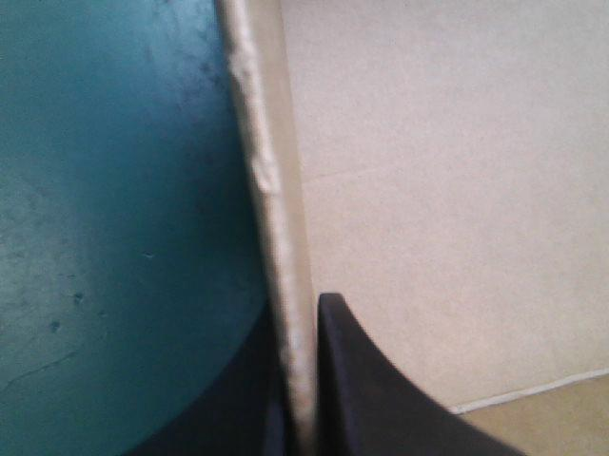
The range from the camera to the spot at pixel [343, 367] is 3.2 inches.
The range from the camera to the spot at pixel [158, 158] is 6.8 inches.
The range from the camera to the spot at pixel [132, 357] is 7.4 inches.
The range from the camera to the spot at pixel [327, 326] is 3.8 inches.
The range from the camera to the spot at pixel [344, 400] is 2.8 inches.
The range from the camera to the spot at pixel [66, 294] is 7.1 inches.
